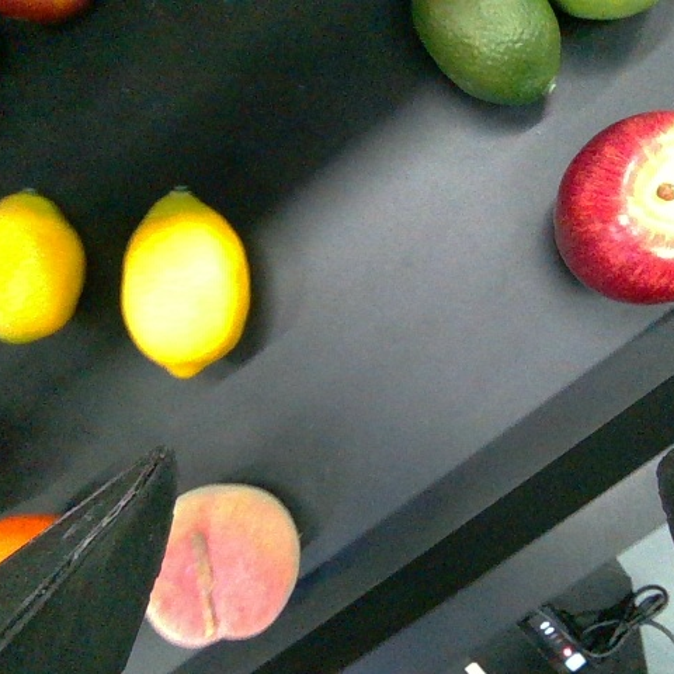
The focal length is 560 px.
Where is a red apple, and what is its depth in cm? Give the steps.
Location: (659, 207)
Edge pixels: (658, 113), (658, 302)
Apparent size = 302 − 113 = 189 px
Real size ≈ 7.7 cm
Distance = focal length × real size ÷ apparent size = 560 × 7.7 ÷ 189 = 22.8 cm
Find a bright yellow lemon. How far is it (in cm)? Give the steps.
Location: (187, 281)
Edge pixels: (139, 349), (230, 227)
Apparent size = √((230 − 139)² + (349 − 227)²) = 152 px
Real size ≈ 7.9 cm
Distance = focal length × real size ÷ apparent size = 560 × 7.9 ÷ 152 = 29.1 cm
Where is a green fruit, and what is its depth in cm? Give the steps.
Location: (487, 47)
Edge pixels: (428, 53), (560, 53)
Apparent size = 560 − 428 = 132 px
Real size ≈ 6.5 cm
Distance = focal length × real size ÷ apparent size = 560 × 6.5 ÷ 132 = 27.6 cm
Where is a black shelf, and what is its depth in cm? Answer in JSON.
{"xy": [452, 323], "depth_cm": 31.0}
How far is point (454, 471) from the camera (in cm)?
31.1
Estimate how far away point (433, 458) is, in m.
0.313
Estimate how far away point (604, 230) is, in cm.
22.8
